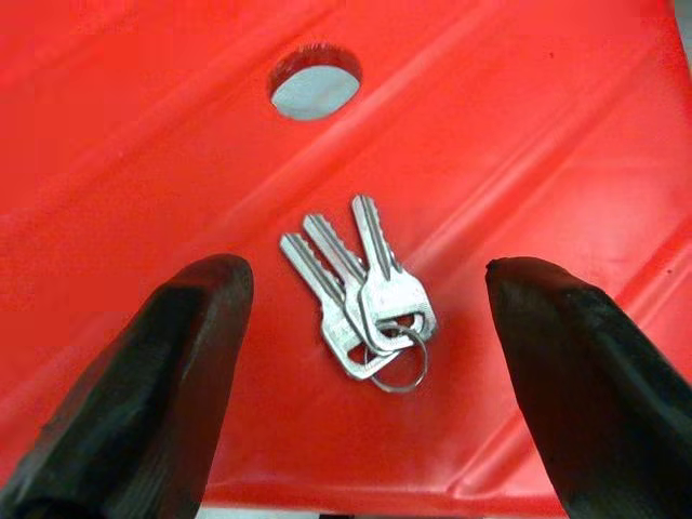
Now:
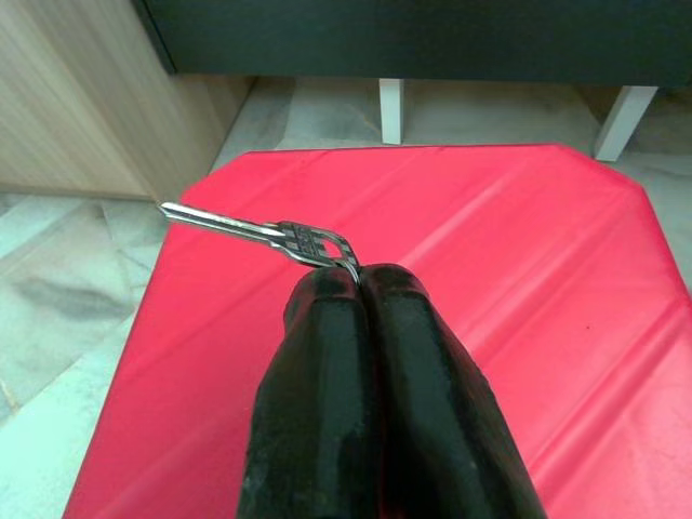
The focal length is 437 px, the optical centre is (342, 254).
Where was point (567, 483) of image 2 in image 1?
[535, 237]
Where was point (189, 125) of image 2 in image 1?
out of view
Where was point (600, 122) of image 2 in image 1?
out of view
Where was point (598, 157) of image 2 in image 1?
out of view
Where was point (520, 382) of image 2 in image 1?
[485, 129]
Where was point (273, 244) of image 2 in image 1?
moved
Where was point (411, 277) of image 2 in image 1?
on the gripper
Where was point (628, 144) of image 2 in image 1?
out of view
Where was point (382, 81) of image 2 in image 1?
out of view
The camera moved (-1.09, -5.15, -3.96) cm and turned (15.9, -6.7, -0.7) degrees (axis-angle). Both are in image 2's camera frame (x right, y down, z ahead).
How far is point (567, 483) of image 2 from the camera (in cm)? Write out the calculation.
Match in image 1: (535, 237)
Lens distortion: small
Corrected for the turn = (535, 237) rotated by (-15.9, 6.7, 0.7) degrees = (606, 366)
Parallax in y = 366 - 483 = -117 px
Pixels from centre = 366 - 254 = 112 px
Depth = (focal length * move down - pixels from centre * move ahead) / parallax = (437 * (-5.15) - 112 * (-3.96)) / (-117) = (-2250.55 - (-443.52)) / (-117) = -1807.03 / (-117) = 15.4 cm
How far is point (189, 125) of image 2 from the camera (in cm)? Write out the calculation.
Match in image 1: out of view, so can't triangulate
Depth ≈ 82.0 cm
